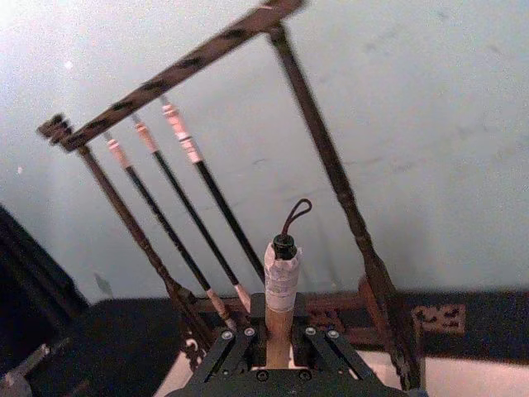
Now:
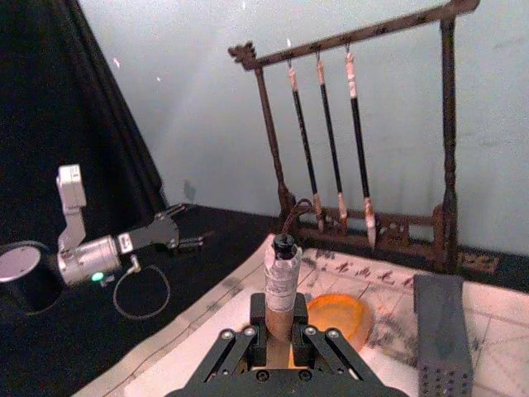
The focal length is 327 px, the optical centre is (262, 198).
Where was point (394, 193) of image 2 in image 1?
[317, 245]
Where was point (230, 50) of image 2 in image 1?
[40, 129]
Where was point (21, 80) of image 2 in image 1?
out of view
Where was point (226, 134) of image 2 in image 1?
[114, 215]
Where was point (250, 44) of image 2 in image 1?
[58, 117]
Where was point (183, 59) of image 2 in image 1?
[35, 142]
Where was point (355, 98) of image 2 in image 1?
[201, 162]
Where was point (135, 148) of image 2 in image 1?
[25, 252]
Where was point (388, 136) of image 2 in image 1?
[286, 182]
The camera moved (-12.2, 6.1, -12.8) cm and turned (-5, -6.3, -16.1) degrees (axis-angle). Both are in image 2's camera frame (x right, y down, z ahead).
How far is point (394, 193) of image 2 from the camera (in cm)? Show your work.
Match in image 1: (317, 245)
Lens distortion: small
Corrected for the turn = (317, 245) rotated by (5, 6.3, 16.1) degrees = (342, 236)
Shift in x = 342 - 394 = -52 px
Pixels from centre = 342 - 262 = 80 px
Depth = (focal length * move right - pixels from centre * move ahead) / shift = (327 * (-12.2) - 80 * (-12.8)) / (-52) = (-3989.4 - (-1024)) / (-52) = -2965.4 / (-52) = 57.0 cm
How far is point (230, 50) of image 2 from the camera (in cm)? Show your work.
Match in image 1: (40, 129)
Lens distortion: small
Corrected for the turn = (40, 129) rotated by (5, 6.3, 16.1) degrees = (113, 51)
Shift in x = 113 - 230 = -117 px
Pixels from centre = 113 - 262 = -149 px
Depth = (focal length * move right - pixels from centre * move ahead) / shift = (327 * (-12.2) - (-149) * (-12.8)) / (-117) = (-3989.4 - 1907.2) / (-117) = -5896.6 / (-117) = 50.4 cm
